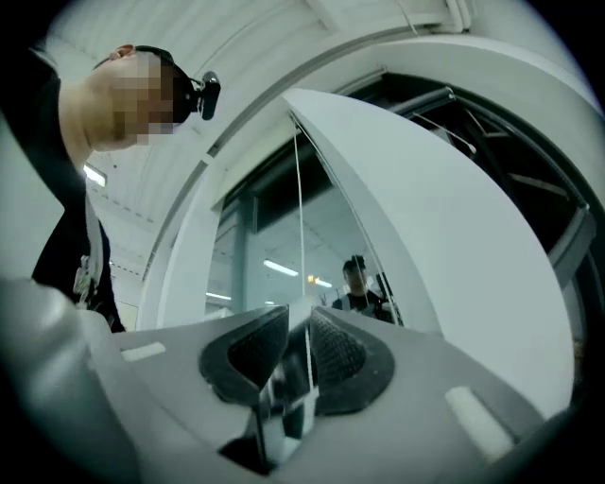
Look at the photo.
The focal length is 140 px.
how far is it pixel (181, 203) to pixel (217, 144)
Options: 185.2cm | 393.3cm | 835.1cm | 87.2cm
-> 87.2cm
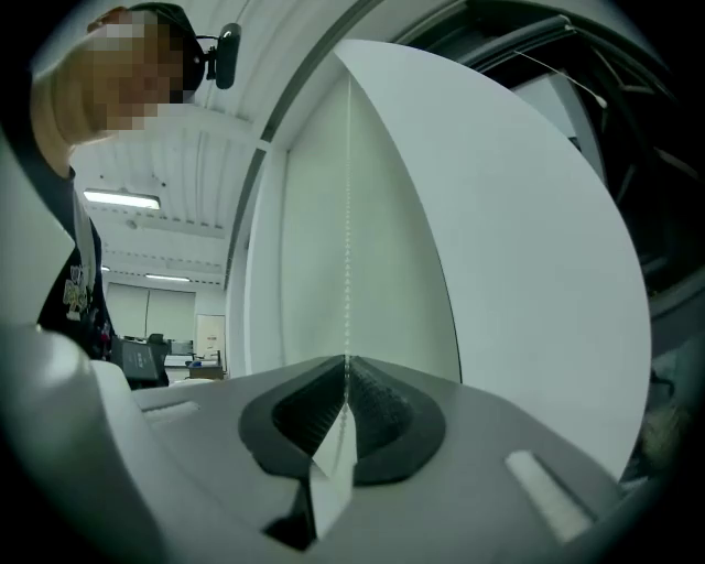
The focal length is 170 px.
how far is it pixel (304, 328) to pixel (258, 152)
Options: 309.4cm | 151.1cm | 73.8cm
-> 151.1cm
